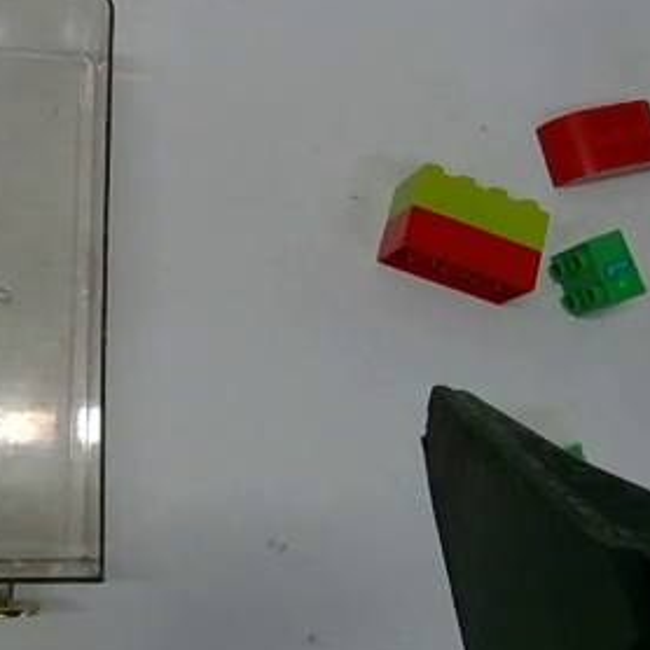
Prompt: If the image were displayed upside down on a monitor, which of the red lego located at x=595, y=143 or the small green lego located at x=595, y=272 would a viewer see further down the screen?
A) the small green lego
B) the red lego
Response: B

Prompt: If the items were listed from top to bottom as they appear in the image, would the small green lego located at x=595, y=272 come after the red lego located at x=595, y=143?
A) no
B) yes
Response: B

